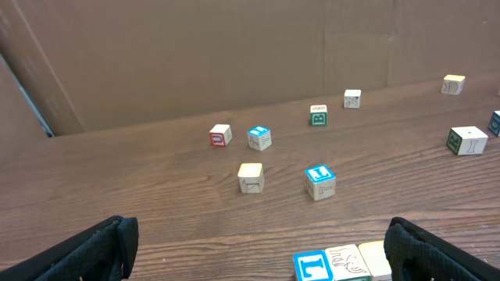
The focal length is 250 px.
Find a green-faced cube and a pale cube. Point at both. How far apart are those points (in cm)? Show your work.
Green-faced cube: at (318, 109), depth ≈ 47.3 cm
Pale cube: at (251, 174), depth ≈ 33.8 cm
Gap in the image plane ≈ 16.2 cm
Depth gap = 47.3 - 33.8 = 13.5 cm
Distance = sqrt(gap in the image plane^2 + depth gap^2) = sqrt(16.2^2 + 13.5^2) = 21.1 cm
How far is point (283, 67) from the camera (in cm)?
57.2
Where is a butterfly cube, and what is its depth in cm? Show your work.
Pixel: (320, 179)
Opposite edges: (319, 165), (321, 198)
Apparent span = sqrt((321 - 319)^2 + (198 - 165)^2) = 33 px
True span ≈ 4.1 cm
Distance from the camera = focal length * true span / apparent span = 250 * 4.1 / 33 = 31.1 cm
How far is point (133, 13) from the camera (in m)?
0.52
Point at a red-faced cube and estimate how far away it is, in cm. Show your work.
Pixel: (221, 136)
Opposite edges: (209, 135), (231, 135)
Apparent span = 231 - 209 = 22 px
True span ≈ 4.0 cm
Distance from the camera = focal length * true span / apparent span = 250 * 4.0 / 22 = 45.5 cm
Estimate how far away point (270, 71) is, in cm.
57.7
